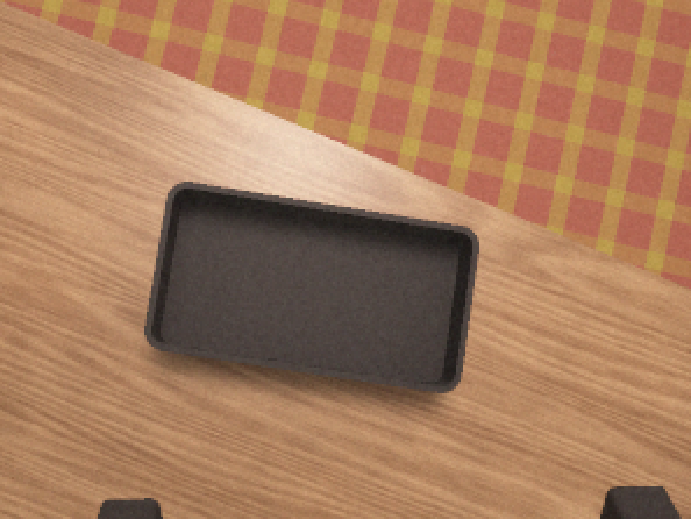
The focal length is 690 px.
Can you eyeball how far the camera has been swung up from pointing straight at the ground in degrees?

9

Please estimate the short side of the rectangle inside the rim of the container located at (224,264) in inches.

2

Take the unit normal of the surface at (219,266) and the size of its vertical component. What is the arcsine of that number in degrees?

90

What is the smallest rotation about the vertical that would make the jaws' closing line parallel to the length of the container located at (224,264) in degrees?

10

